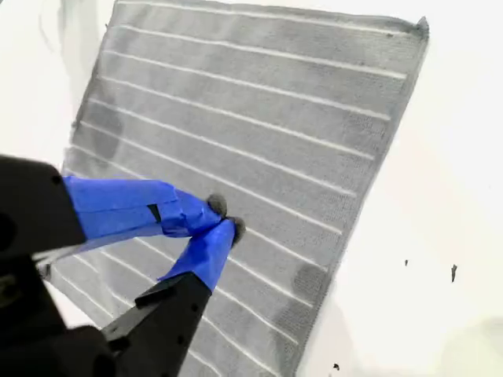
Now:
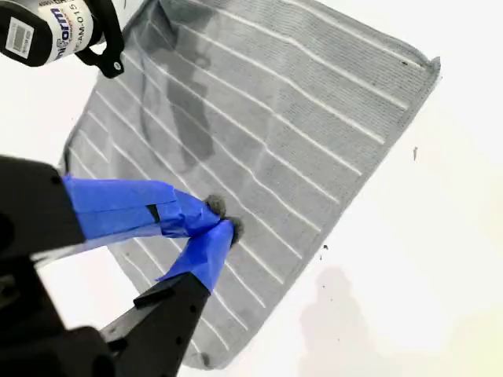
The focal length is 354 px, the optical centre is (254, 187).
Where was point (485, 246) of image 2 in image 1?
out of view
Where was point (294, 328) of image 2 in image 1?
out of view
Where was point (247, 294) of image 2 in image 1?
out of view
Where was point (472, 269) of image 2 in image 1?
out of view
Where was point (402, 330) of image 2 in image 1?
out of view
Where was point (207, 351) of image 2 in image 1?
out of view
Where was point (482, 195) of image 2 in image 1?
out of view
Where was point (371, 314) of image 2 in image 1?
out of view
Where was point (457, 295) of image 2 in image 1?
out of view
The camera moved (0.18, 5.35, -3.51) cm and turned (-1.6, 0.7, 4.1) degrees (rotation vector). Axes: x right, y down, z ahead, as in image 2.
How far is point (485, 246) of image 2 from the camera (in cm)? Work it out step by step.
Match in image 1: out of view, so can't triangulate
Depth ≈ 20.7 cm
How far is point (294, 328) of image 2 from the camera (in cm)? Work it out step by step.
Match in image 1: out of view, so can't triangulate
Depth ≈ 26.2 cm
